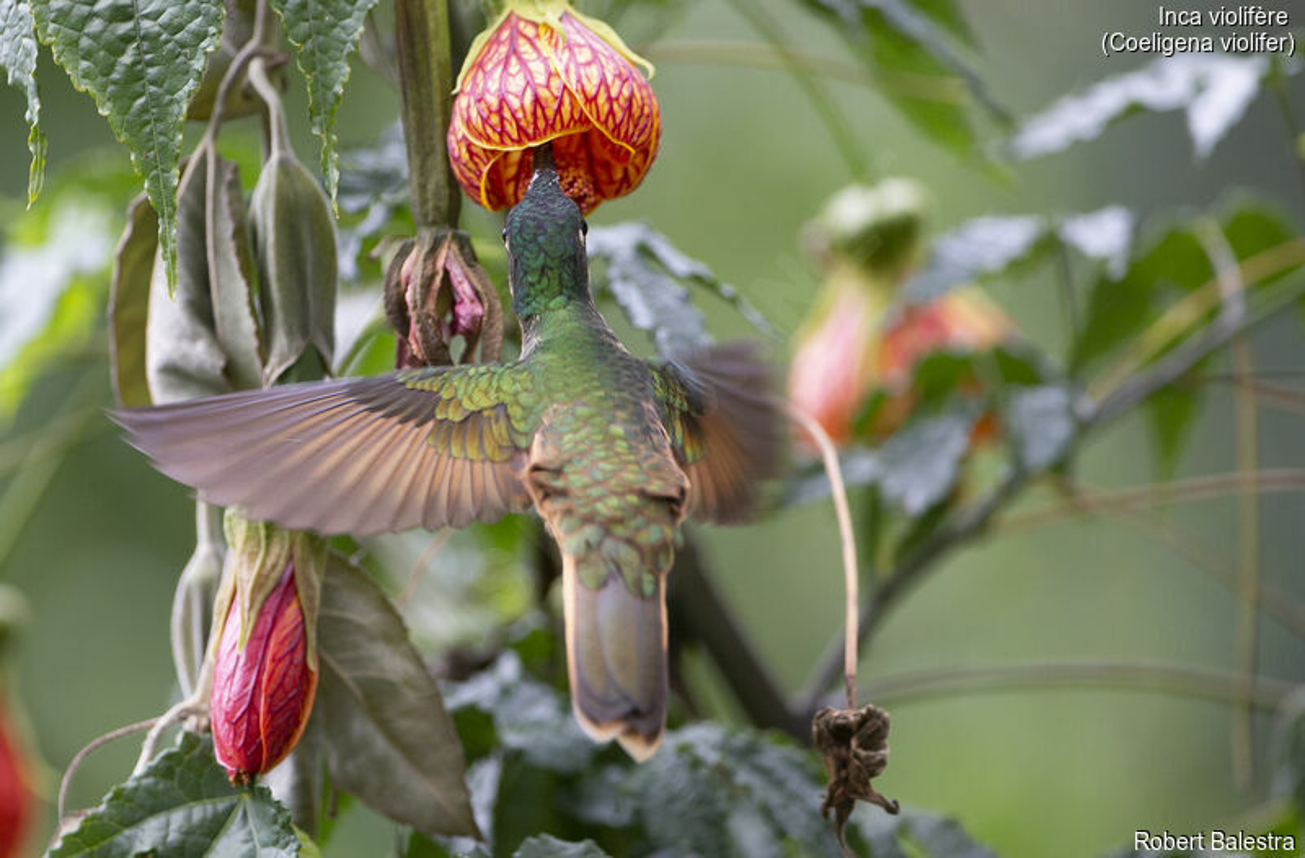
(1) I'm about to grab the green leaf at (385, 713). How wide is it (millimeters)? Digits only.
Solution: 26
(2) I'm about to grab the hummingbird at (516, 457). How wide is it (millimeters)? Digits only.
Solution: 131
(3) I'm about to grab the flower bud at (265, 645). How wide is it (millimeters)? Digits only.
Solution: 20
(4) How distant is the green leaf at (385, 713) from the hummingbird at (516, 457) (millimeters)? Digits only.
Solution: 62
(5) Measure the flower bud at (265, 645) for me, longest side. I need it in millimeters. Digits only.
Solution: 51
